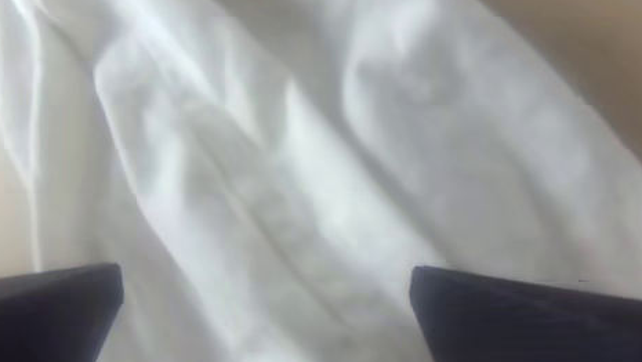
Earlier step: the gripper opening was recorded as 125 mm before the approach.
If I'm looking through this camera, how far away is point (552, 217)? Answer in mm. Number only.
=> 154
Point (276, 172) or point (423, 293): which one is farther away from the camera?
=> point (276, 172)
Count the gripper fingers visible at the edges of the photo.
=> There are two gripper fingers visible.
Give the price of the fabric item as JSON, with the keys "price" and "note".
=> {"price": null, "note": "The price can't be told from the photo."}
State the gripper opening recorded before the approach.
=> 125 mm
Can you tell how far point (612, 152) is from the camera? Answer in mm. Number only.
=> 154
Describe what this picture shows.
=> A close, slightly blurry view of wrinkled white fabric lying on a beige surface, with two dark gripper fingers at the lower corners.
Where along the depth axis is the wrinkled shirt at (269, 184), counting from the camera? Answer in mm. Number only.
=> 150
